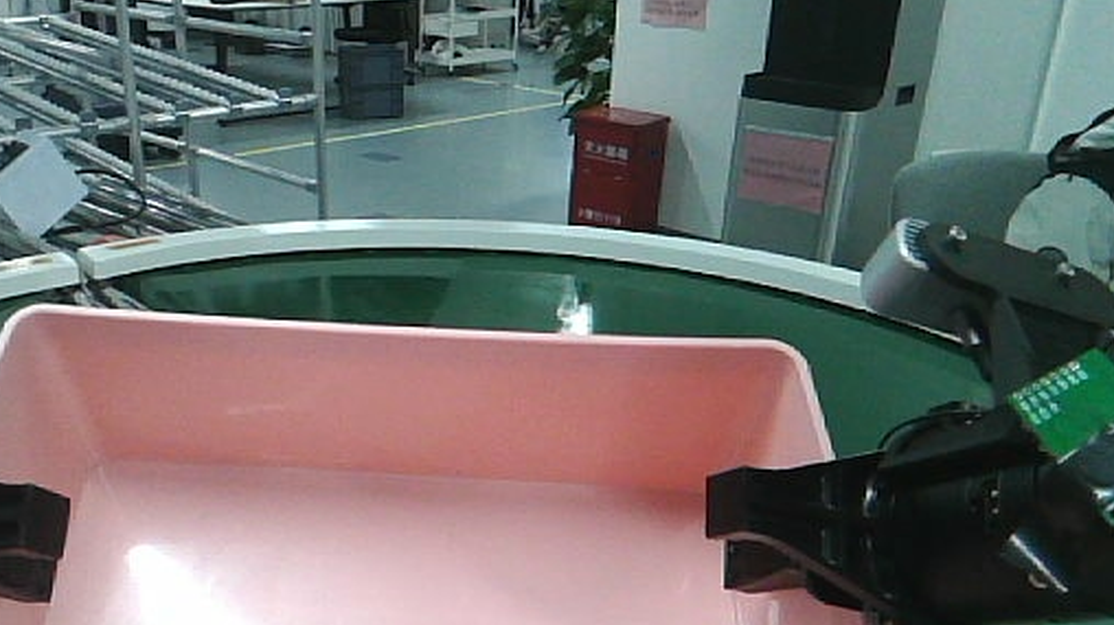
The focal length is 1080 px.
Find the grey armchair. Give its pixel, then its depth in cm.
(979, 191), 209.5 cm
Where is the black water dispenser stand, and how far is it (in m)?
(790, 143), 3.279 m
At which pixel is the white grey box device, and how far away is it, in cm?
(29, 174), 199.3 cm
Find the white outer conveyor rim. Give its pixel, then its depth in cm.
(792, 266), 159.6 cm
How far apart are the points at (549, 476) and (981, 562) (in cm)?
22.3
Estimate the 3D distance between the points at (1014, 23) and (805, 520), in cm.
339.9
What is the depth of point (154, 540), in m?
0.49
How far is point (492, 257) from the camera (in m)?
1.77
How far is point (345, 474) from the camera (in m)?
0.51
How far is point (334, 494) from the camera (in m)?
0.51
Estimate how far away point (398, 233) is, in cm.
178.6
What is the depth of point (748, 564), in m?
0.41
